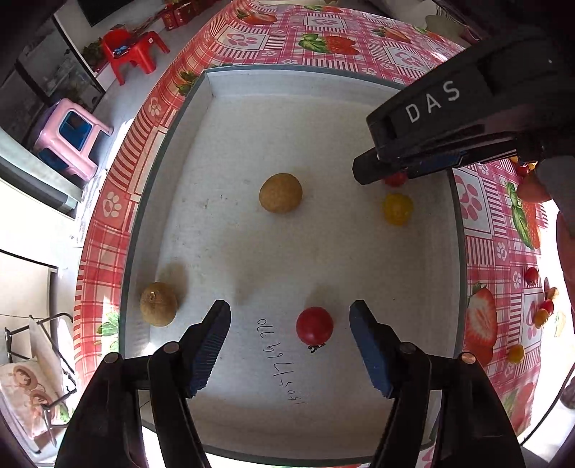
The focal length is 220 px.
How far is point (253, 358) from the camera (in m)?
0.124
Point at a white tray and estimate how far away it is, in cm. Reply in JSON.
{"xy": [204, 236], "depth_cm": 14.3}
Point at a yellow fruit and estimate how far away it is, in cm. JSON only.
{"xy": [398, 205], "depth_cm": 13.0}
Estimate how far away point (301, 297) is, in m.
0.133
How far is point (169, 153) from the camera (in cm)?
13.4
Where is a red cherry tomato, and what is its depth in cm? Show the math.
Position in the image: (314, 325)
Endpoints: (300, 339), (329, 313)
Apparent size = √((329 − 300)² + (339 − 313)²) = 39 px
True size ≈ 2.2 cm
Distance = focal length × true size / apparent size = 220 × 2.2 / 39 = 12.4 cm
